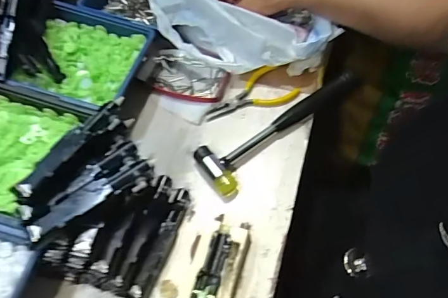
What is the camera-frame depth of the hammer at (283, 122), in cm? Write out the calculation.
Edges: (216, 192), (350, 72)
Real span across the view ≈ 22.3 cm
Apparent span = √((350 − 216)² + (192 − 72)²) = 180 px
Focal length ≈ 390 px
Distance = focal length × real span / apparent span = 390 × 22.3 / 180 = 48.3 cm
